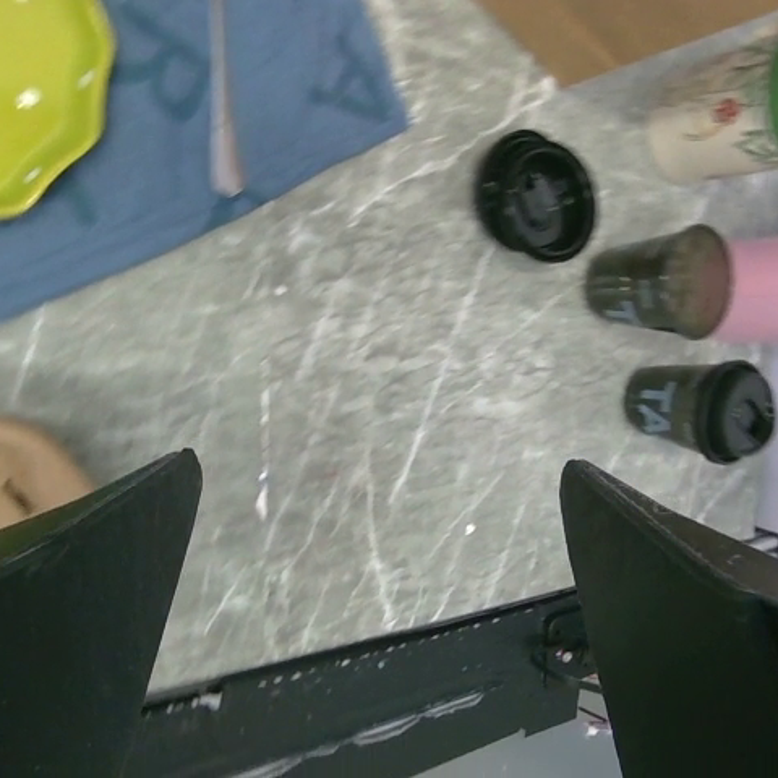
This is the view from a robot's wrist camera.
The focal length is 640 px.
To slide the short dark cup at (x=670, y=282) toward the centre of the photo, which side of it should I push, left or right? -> Right
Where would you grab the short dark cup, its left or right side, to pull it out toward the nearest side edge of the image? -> Right
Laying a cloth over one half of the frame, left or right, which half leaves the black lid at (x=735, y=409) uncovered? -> Left
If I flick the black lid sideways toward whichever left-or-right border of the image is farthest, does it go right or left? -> Left
